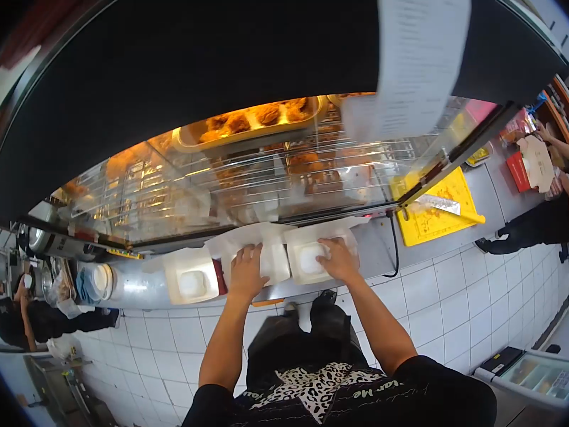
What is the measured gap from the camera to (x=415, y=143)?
1.290 feet

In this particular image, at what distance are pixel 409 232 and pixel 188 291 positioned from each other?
2.381 ft

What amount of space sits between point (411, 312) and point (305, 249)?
122.7 cm

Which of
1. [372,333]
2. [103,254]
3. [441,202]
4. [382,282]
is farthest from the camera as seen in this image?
[382,282]

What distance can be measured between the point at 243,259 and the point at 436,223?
0.62 m

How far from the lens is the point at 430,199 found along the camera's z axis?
0.61 m

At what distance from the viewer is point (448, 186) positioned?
2.064ft

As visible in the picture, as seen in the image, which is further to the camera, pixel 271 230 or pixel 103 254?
pixel 103 254

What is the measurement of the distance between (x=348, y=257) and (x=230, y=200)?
13.49 inches

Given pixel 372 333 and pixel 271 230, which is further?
pixel 271 230

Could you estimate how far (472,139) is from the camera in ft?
0.73

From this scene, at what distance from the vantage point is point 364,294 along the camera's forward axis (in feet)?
1.42

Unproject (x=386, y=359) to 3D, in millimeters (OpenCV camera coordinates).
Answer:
(210, 309, 347)

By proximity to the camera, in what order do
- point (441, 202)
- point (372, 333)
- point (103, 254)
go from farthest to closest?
point (103, 254) > point (441, 202) > point (372, 333)

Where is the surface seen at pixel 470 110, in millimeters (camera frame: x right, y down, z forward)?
(280, -159, 212)

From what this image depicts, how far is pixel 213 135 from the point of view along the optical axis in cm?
32.3

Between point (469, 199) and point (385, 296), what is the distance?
38.28 inches

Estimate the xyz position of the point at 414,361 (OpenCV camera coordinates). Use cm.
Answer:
(23.3, 27.3, 27.8)

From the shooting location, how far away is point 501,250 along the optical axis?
3.970 feet

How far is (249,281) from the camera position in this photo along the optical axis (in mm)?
501

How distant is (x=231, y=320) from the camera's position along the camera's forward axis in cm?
41.5

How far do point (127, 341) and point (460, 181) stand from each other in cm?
281.7
